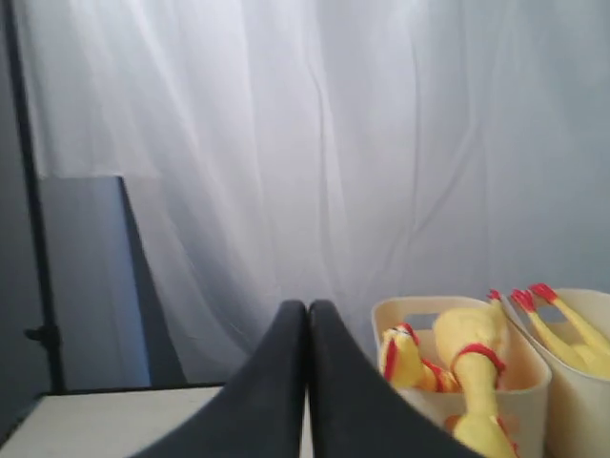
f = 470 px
Q1. Who's closer to the camera, the spot at pixel (209,423) or the spot at pixel (540,365)?
A1. The spot at pixel (209,423).

Q2. Please tell me the depth of the spot at pixel (127,250) as seen from the camera. I need it in inches. Roughly is fine.
A2. About 41 inches.

Q3. How far away from the viewer does the spot at pixel (41,356) sit, in inches? Roughly is fine.
A3. About 36 inches.

Q4. From the camera, how far is the spot at pixel (149,370), in inches? Roughly is fine.
A4. About 43 inches.

Q5. So how far away from us is the spot at pixel (110,266) in this picture, in inches? Roughly is fine.
A5. About 41 inches.

